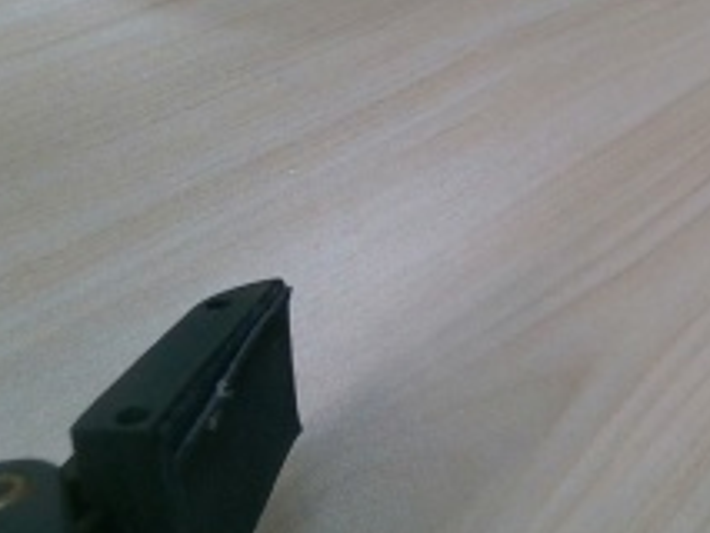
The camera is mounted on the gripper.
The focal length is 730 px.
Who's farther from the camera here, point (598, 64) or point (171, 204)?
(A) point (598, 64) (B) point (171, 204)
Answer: A
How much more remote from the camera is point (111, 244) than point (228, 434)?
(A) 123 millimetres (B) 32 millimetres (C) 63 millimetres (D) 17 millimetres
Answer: C
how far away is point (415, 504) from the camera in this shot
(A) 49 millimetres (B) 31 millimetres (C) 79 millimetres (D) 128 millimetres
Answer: D
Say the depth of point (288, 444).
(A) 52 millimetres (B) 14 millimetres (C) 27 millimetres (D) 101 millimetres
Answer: D
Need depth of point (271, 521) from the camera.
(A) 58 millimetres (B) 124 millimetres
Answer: B
